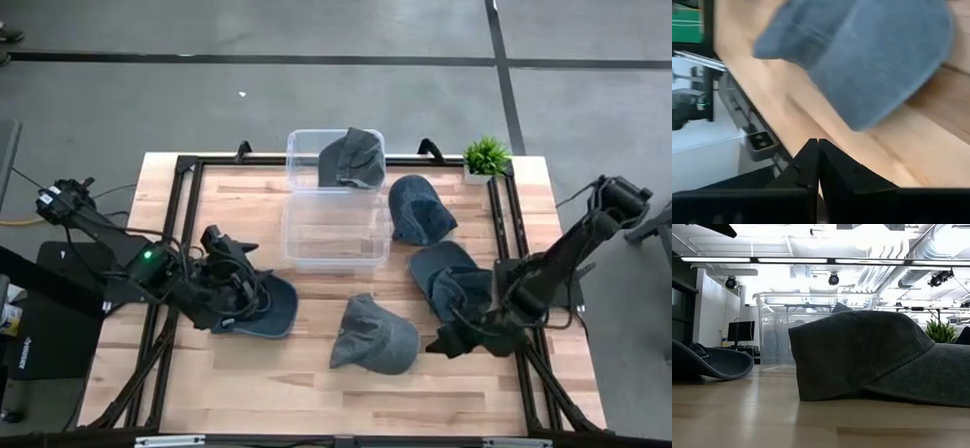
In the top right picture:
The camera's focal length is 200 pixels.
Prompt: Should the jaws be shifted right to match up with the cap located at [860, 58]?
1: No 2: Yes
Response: 2

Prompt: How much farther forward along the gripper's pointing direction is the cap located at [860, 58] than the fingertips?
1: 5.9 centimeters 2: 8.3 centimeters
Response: 1

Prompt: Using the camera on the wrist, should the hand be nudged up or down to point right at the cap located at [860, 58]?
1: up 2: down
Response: 1

